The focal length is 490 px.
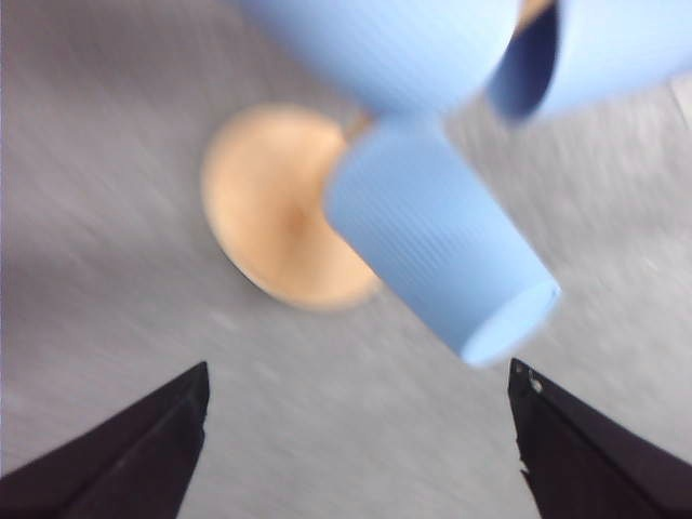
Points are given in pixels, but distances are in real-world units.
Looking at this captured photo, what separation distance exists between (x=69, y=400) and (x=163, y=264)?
9.5 cm

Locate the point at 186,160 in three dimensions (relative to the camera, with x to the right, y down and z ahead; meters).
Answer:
(-0.124, -0.071, 0.353)

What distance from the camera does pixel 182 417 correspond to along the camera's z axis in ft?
0.346

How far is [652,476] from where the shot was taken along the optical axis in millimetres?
78

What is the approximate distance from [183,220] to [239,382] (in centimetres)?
11.7

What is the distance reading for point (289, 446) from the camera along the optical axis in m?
0.326

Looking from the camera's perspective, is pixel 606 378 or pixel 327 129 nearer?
pixel 327 129

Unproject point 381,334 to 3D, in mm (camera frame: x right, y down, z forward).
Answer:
(17, 60, 387)

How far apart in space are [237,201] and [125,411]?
264mm

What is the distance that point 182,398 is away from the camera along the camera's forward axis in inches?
4.15

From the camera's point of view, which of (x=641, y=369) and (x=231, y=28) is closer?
(x=231, y=28)

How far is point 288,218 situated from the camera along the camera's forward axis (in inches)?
14.36

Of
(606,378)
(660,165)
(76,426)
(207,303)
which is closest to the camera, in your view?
(76,426)

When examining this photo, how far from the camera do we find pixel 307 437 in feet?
1.094

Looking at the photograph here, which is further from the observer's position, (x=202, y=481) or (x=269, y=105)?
(x=269, y=105)

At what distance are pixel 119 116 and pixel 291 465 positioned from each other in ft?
0.862

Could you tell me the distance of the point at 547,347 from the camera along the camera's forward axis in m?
0.472

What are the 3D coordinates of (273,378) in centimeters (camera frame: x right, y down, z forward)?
(-5.9, 8.2, 33.5)

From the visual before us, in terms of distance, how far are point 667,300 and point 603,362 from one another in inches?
6.50

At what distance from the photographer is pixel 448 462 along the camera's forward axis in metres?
0.379

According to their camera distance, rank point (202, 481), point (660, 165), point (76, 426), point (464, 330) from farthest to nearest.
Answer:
point (660, 165) → point (202, 481) → point (76, 426) → point (464, 330)

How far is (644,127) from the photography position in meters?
0.712

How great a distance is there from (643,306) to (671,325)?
1.99 inches
